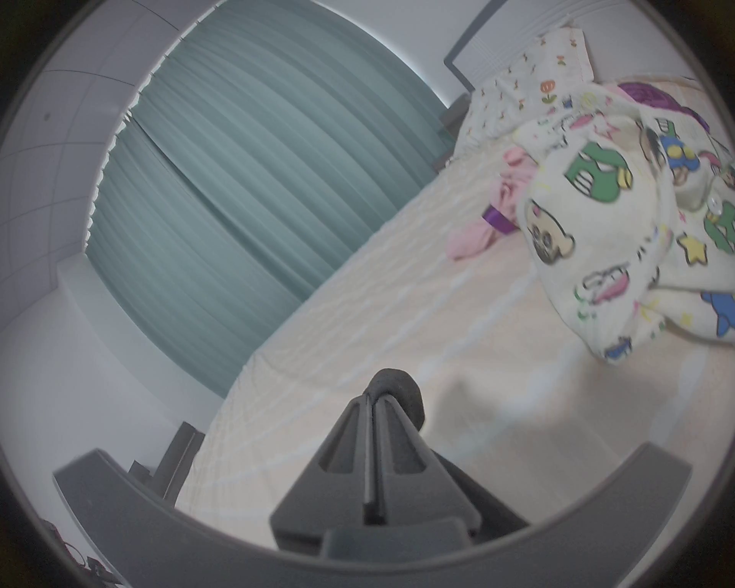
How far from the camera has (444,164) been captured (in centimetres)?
108.5

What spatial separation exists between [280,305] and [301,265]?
1.166ft

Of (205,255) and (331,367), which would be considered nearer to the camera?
(331,367)

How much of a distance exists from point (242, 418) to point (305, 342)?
0.30m

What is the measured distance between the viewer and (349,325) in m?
0.38

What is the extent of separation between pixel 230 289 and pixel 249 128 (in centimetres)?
114.3

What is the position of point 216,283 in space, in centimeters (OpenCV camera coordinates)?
(-115.4, -8.3, 130.1)

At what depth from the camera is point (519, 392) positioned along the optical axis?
3.95 inches

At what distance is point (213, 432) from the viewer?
574 millimetres

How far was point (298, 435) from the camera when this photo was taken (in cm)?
23.5

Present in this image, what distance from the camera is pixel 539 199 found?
0.10m

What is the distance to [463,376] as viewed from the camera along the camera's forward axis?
0.467 ft

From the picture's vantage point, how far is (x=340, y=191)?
1.16 metres

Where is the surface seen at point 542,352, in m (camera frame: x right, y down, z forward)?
(0.119, 0.039, 0.104)

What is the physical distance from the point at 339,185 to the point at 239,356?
167.1cm

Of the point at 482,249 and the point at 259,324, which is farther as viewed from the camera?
the point at 259,324

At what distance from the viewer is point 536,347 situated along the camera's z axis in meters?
0.11

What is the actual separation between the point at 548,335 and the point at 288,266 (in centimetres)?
139.7

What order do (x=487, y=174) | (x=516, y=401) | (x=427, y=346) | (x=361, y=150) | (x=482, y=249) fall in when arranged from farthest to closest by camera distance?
(x=361, y=150) → (x=487, y=174) → (x=482, y=249) → (x=427, y=346) → (x=516, y=401)

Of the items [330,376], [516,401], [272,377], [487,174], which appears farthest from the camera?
[272,377]

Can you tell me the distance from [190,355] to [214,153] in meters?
1.81

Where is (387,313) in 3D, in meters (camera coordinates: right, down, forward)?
(0.032, 0.030, 0.306)

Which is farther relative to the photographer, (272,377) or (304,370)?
(272,377)
